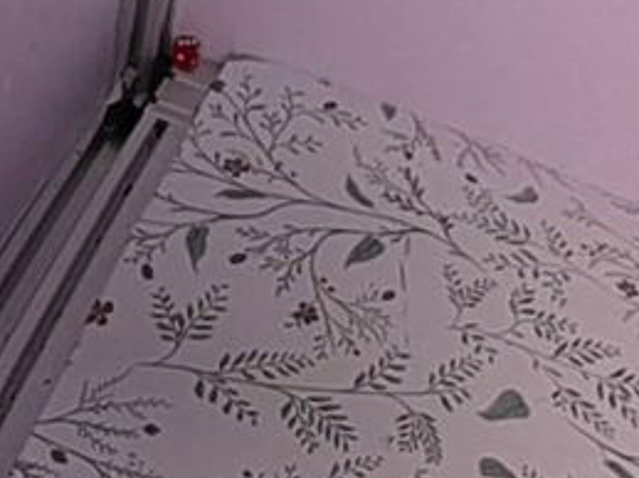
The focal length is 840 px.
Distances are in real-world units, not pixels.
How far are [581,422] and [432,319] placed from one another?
10.1cm

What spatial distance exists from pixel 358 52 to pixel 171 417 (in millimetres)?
289

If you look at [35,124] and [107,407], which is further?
[35,124]

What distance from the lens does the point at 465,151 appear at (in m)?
0.566

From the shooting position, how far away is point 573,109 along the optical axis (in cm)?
54.7

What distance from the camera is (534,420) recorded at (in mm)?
435

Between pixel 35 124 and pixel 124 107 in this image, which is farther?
pixel 124 107

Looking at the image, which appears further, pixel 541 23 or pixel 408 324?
pixel 541 23

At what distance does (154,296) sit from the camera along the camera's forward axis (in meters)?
0.422

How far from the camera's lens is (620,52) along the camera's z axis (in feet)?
1.664

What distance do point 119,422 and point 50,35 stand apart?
20.2cm

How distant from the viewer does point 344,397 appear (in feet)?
1.354

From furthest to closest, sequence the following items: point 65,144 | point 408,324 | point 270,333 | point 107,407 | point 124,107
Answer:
point 124,107
point 65,144
point 408,324
point 270,333
point 107,407

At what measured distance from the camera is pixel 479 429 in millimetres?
422

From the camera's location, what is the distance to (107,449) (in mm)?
361

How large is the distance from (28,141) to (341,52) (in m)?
0.225

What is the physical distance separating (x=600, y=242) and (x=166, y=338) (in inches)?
11.86

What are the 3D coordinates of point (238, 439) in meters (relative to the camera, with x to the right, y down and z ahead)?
(-0.037, 0.093, 0.382)

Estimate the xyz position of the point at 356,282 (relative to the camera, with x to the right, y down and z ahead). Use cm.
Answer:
(2.0, 2.4, 46.4)

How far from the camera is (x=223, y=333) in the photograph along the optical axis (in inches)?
16.50

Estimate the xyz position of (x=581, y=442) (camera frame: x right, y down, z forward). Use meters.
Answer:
(0.143, 0.109, 0.433)

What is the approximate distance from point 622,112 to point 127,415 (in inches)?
14.76

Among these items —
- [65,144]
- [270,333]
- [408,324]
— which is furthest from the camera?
[65,144]
